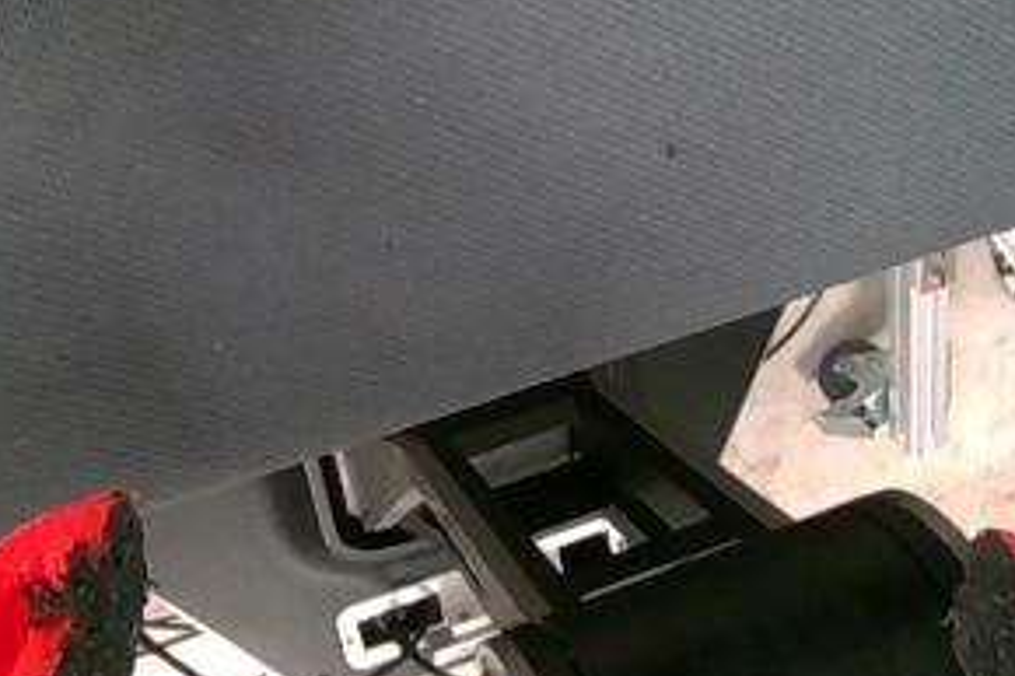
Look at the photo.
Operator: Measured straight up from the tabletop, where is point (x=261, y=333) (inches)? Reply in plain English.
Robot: Measured up from the tabletop, point (x=261, y=333) is at 0.0 inches.
